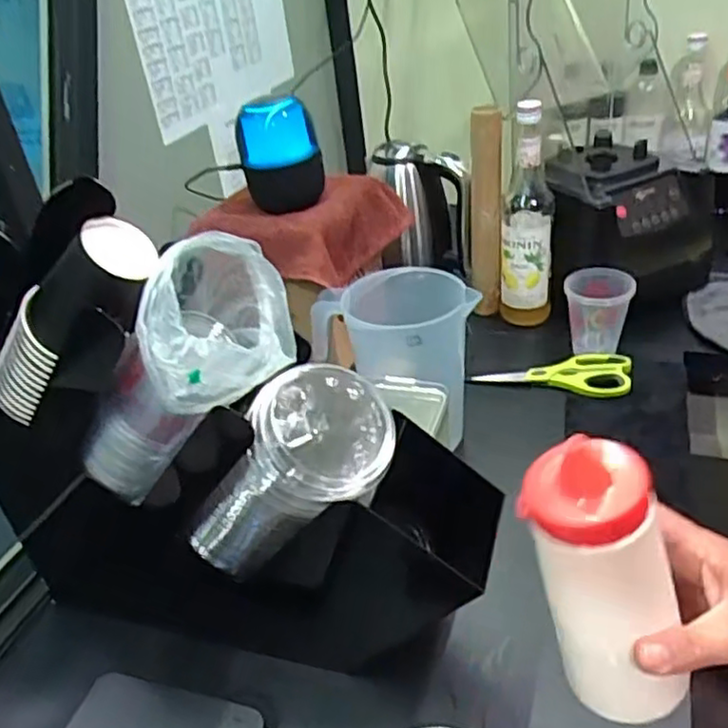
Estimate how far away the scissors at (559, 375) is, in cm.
91.4
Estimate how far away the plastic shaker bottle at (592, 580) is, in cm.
37.7
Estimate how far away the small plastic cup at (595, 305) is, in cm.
93.2
